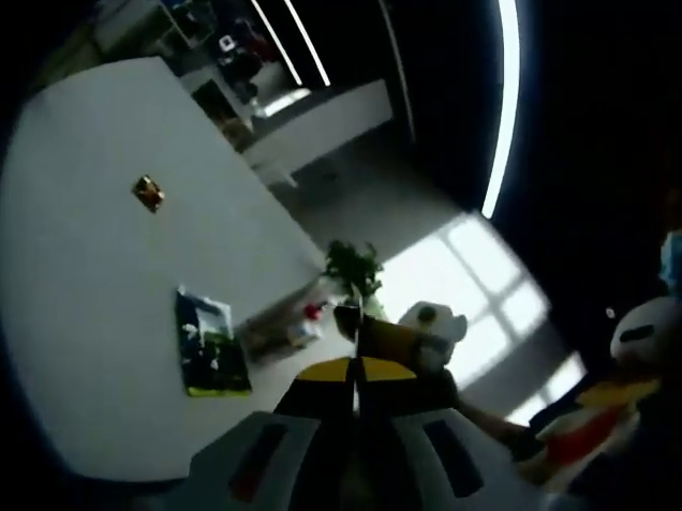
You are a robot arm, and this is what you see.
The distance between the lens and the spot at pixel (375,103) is 265 cm.
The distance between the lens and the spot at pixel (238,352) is 32 cm.
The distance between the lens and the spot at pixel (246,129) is 208 cm.
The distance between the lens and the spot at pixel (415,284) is 259 cm.
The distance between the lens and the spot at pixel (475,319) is 218 cm.
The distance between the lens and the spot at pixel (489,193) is 200 cm.
